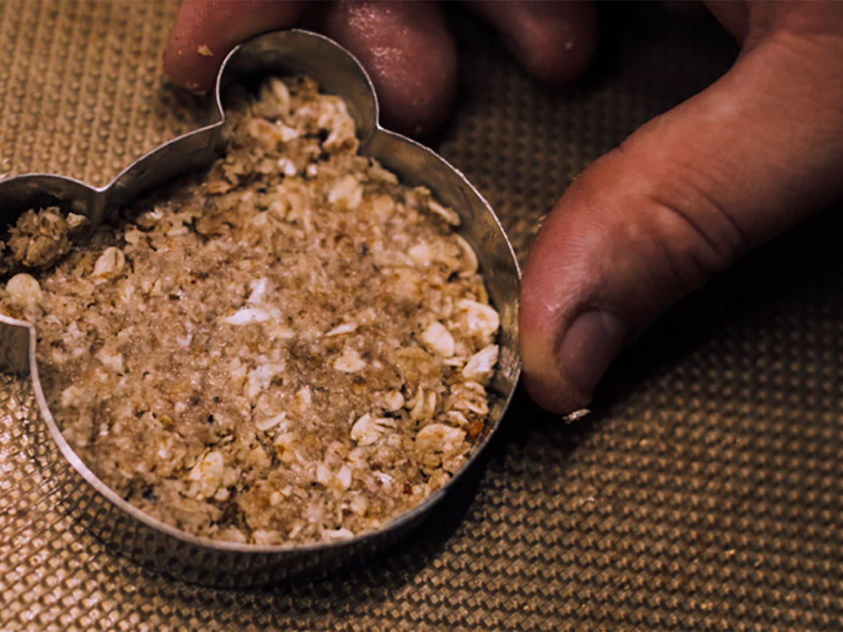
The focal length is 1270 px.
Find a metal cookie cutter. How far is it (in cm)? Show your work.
Position in the image: (147, 177)
Opposite edges: (56, 485), (400, 136)
Span in the image = √((400 - 56)² + (485 - 136)²) = 490 px
Real span ≈ 8.0 cm
Distance from the camera = focal length · real span / span in the image = 1270 · 8.0 / 490 = 20.7 cm
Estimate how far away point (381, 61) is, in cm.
23.1
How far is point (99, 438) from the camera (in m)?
0.20
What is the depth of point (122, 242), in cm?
21.4
